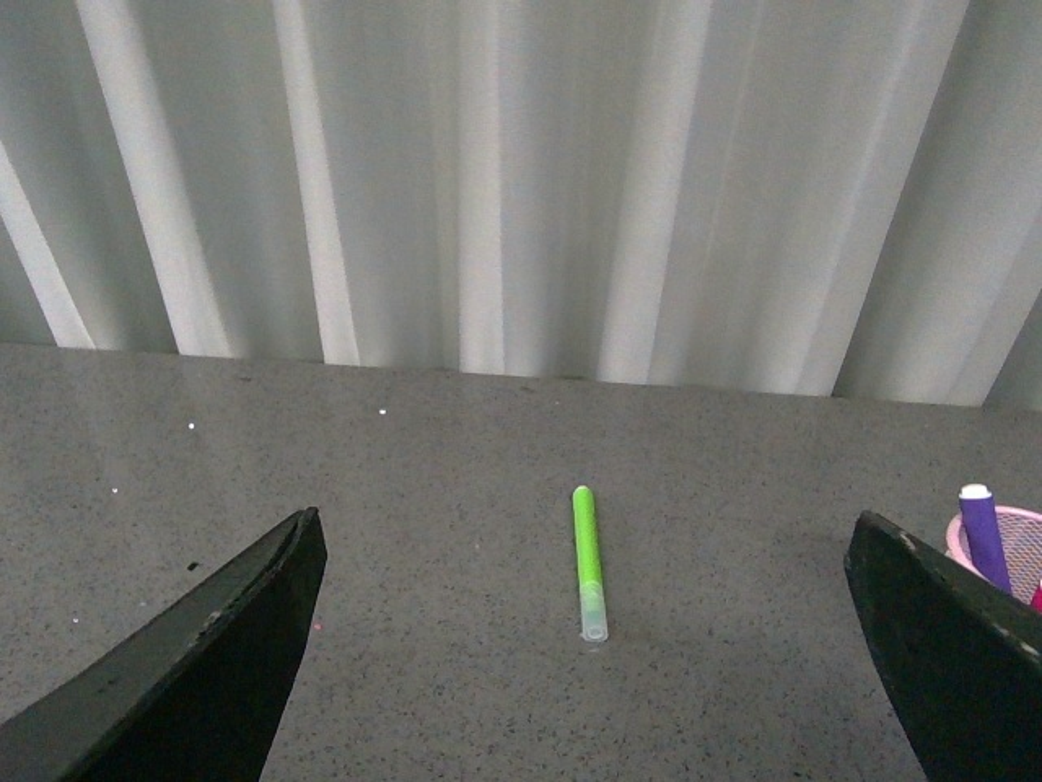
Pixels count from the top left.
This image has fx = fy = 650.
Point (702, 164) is 22.3 cm above the tabletop.
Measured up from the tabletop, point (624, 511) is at 0.0 cm.
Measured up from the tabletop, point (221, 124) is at 23.1 cm.
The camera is 33.7 cm above the tabletop.
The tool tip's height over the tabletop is 26.5 cm.
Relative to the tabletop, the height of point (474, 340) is 3.8 cm.
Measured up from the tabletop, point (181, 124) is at 23.4 cm.
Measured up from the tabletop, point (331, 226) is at 15.5 cm.
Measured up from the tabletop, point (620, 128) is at 24.4 cm.
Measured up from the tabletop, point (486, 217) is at 16.8 cm.
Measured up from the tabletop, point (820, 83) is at 28.9 cm.
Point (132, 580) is 0.0 cm above the tabletop.
